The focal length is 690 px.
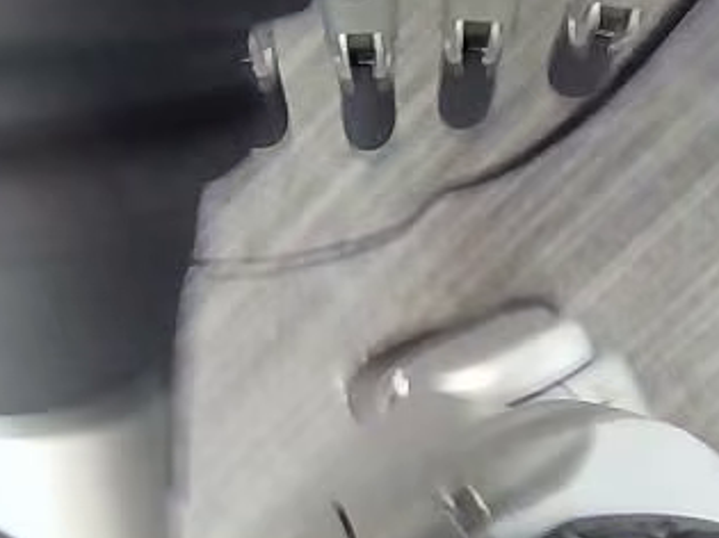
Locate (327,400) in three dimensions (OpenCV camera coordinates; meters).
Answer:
(-0.032, 0.134, 0.689)

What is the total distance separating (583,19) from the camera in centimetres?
17.1

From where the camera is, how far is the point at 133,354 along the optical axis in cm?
5.8

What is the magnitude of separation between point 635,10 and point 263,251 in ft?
1.83

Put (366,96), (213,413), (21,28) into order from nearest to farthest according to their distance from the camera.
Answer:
(21,28) → (366,96) → (213,413)

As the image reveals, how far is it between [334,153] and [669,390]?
0.41 m

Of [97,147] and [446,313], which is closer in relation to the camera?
[97,147]

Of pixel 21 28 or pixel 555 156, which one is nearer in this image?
pixel 21 28

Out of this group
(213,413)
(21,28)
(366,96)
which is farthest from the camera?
(213,413)

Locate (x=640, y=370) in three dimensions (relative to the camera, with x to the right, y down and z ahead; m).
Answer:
(0.276, 0.102, 0.691)

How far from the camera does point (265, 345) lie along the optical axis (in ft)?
2.27

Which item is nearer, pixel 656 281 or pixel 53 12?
pixel 53 12

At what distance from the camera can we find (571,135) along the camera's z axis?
0.70m

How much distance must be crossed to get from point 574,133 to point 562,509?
0.56 m

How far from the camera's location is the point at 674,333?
27.21 inches

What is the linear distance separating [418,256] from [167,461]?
63.3 cm

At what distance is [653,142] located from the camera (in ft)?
2.29

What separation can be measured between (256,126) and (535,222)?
667 mm

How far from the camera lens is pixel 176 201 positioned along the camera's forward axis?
0.05 meters

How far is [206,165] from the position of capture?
0.05m

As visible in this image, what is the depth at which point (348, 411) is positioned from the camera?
0.69 metres

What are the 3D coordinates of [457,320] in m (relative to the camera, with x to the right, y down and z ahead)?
(0.098, 0.053, 0.695)
